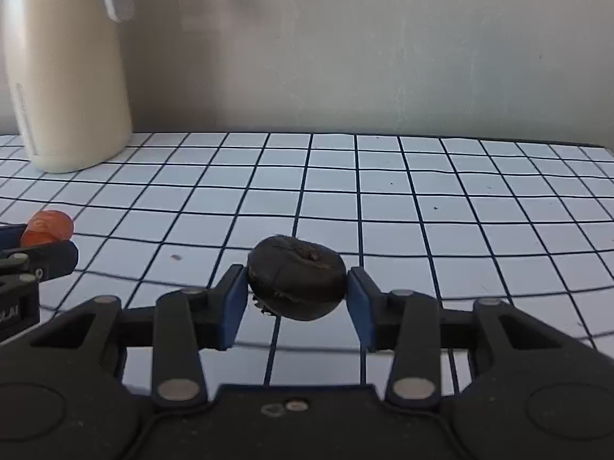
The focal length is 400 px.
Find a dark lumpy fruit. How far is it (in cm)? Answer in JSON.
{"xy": [296, 277], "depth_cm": 13.5}
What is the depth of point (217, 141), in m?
0.429
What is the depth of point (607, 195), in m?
0.310
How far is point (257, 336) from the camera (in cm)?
20.6
